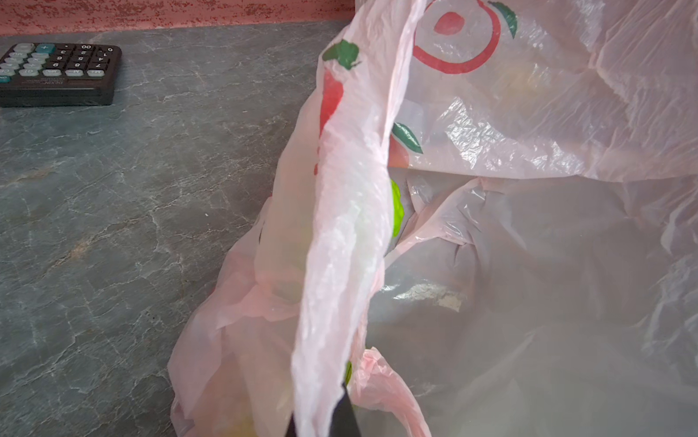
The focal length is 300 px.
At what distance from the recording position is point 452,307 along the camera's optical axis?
1.023 feet

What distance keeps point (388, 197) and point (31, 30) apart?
1.944 feet

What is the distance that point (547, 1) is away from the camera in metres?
0.17

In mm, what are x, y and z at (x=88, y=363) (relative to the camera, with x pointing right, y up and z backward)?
(-193, -100, -206)

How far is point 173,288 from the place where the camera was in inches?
9.81

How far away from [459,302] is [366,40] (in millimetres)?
266

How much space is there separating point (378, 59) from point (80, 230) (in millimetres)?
300

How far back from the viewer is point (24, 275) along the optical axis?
8.75 inches

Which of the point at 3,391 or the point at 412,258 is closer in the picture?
the point at 3,391

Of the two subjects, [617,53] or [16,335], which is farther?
[16,335]

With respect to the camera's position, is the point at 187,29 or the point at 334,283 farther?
the point at 187,29

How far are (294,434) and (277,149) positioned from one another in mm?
335

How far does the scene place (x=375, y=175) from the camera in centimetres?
9.5

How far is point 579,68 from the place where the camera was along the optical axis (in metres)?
0.18

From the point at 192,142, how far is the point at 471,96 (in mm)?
300

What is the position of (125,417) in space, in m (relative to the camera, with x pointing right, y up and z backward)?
(-0.156, -0.129, -0.198)

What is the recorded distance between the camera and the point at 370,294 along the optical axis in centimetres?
9.0

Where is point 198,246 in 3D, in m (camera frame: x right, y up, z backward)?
(-0.145, -0.025, -0.274)

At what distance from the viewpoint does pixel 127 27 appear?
42.2 centimetres

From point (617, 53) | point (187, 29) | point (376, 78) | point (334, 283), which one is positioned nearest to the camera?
point (334, 283)

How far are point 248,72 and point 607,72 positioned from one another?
413 mm

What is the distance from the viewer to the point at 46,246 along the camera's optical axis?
23.8cm

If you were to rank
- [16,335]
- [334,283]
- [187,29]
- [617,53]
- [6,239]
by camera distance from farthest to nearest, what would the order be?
[187,29] → [6,239] → [16,335] → [617,53] → [334,283]
